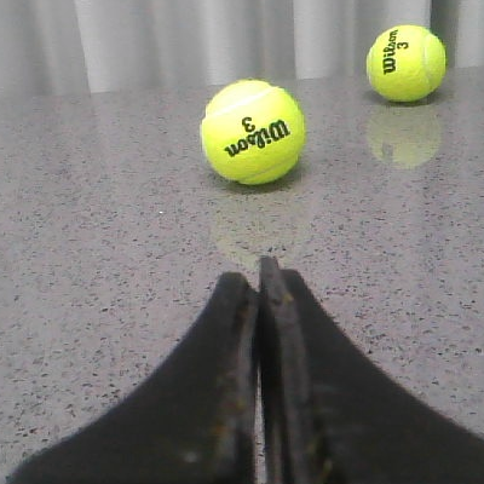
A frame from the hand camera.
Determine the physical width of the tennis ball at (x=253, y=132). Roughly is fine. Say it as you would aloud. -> six centimetres
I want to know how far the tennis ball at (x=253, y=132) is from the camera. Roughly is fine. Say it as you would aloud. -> thirty-six centimetres
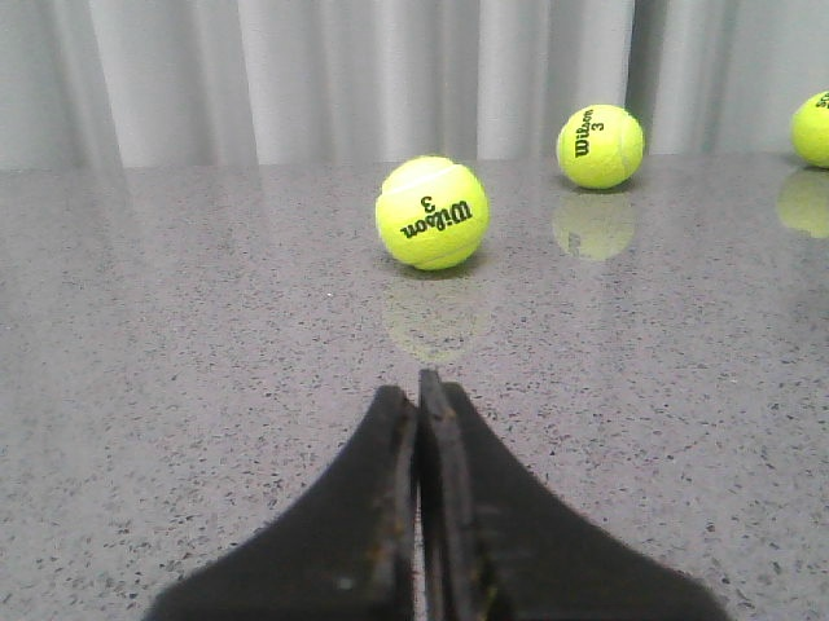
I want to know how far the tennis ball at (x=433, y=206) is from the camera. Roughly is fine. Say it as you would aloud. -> thirty-five centimetres
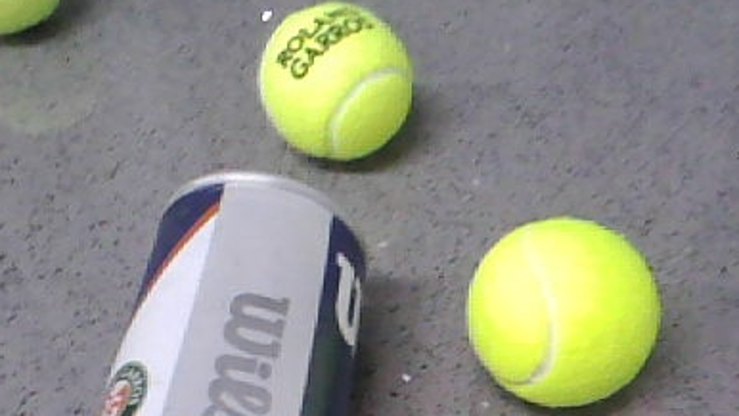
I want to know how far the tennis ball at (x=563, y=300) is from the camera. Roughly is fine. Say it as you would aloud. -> thirty-one centimetres
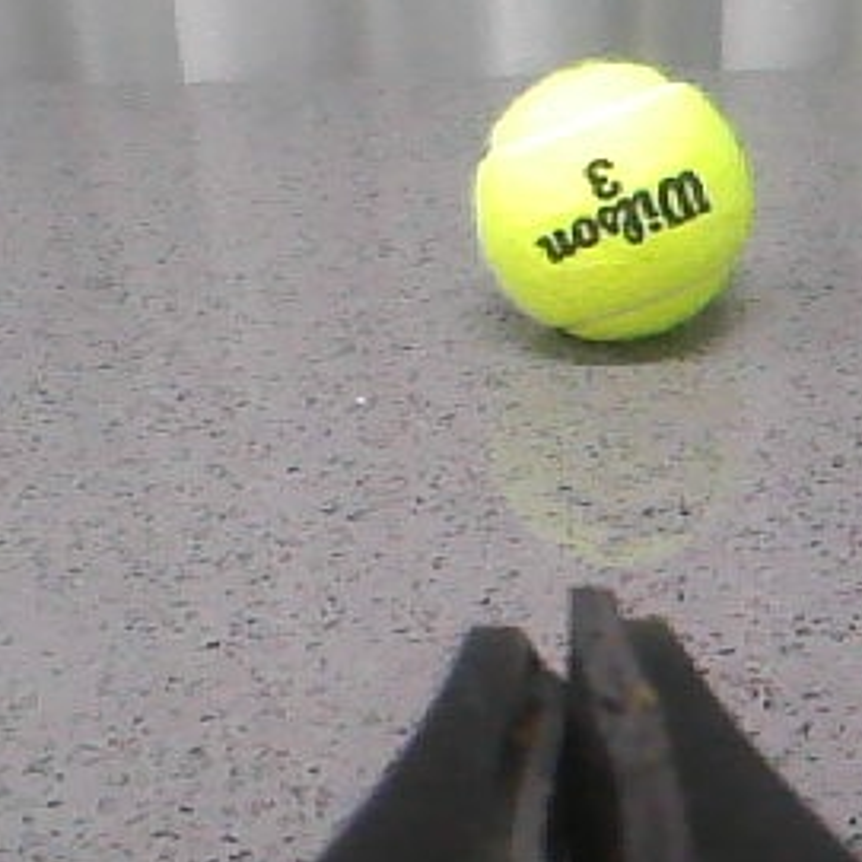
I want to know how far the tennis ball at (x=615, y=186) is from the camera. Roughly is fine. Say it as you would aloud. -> thirty-five centimetres
